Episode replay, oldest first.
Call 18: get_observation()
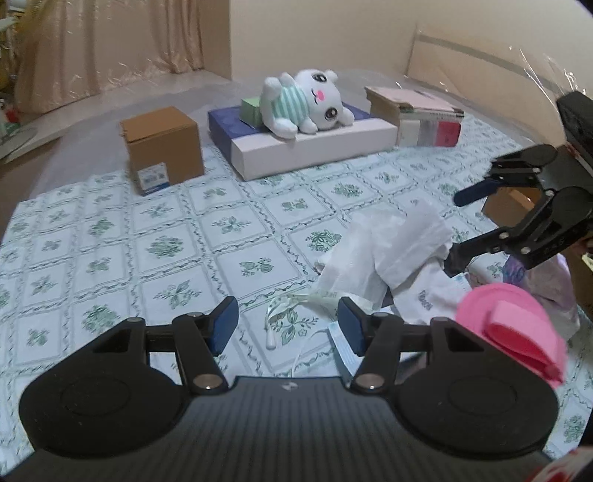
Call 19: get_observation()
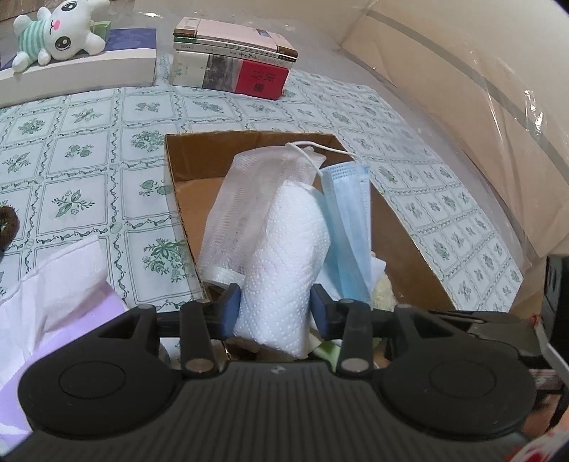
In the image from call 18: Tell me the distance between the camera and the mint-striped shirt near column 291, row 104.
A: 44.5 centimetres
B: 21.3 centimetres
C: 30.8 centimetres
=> A
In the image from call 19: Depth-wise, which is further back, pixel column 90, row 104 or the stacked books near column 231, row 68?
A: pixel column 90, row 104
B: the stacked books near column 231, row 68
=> B
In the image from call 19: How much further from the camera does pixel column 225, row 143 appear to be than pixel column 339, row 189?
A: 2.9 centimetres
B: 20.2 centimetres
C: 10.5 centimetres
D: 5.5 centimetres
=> C
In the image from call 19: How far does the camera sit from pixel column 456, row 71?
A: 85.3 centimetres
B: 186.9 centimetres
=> A
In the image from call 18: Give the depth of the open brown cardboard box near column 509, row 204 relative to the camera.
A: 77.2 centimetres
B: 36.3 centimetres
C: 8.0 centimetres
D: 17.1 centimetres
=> B
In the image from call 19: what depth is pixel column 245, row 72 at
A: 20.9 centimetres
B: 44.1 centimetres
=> B
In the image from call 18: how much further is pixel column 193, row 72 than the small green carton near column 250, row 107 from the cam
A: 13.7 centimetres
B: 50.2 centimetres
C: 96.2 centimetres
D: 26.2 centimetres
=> C
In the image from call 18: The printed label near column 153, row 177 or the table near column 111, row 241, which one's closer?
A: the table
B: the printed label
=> A
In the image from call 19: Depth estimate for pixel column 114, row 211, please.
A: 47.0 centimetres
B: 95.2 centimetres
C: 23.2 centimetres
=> C
